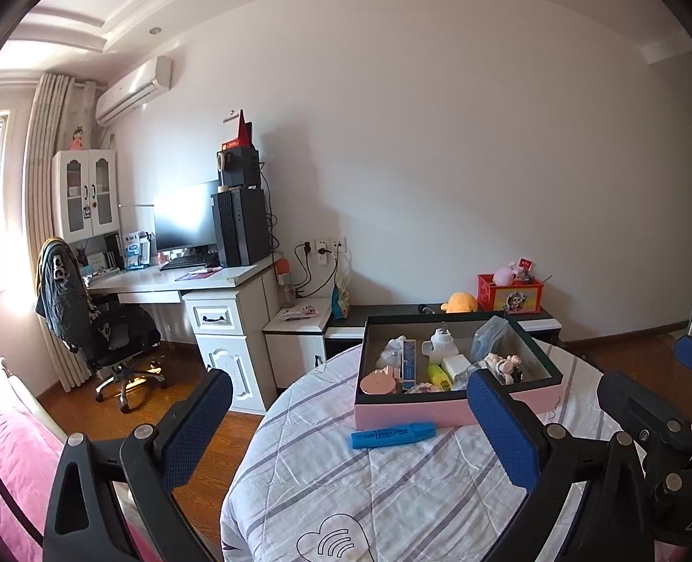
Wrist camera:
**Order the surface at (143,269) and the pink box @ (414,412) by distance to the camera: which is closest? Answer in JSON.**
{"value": "pink box @ (414,412)"}

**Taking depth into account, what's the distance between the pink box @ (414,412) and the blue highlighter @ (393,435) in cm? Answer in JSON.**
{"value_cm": 3.7}

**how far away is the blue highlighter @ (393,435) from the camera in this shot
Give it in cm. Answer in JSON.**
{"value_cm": 29.2}

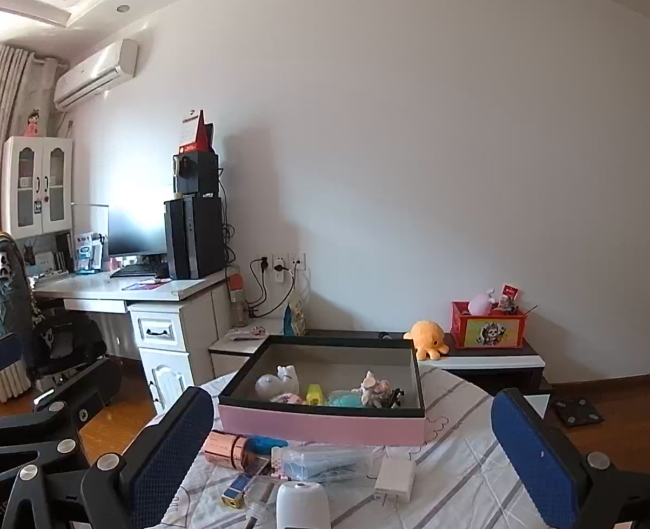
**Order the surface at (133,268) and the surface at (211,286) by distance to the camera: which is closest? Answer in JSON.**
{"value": "surface at (211,286)"}

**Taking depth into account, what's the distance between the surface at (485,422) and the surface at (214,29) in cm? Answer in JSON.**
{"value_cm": 223.8}

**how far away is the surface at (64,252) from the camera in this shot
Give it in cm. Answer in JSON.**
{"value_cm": 195.7}

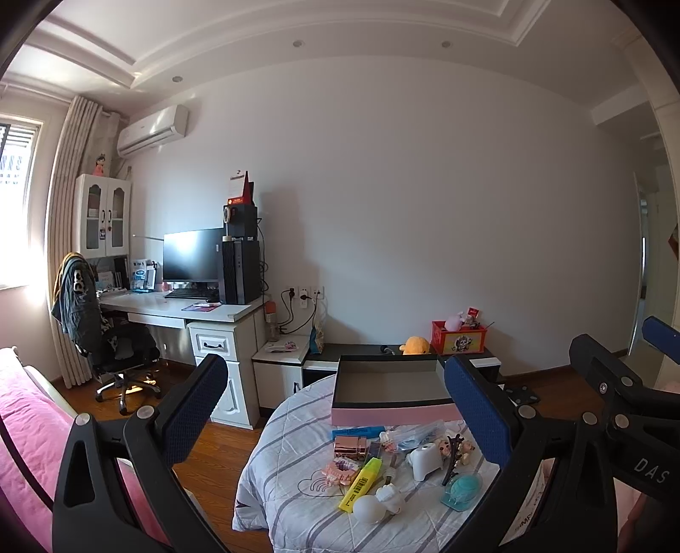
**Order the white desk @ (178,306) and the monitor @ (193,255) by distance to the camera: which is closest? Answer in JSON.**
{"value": "white desk"}

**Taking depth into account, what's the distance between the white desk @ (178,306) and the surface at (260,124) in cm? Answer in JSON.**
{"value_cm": 138.4}

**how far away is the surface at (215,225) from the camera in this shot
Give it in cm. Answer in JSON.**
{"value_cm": 173.7}

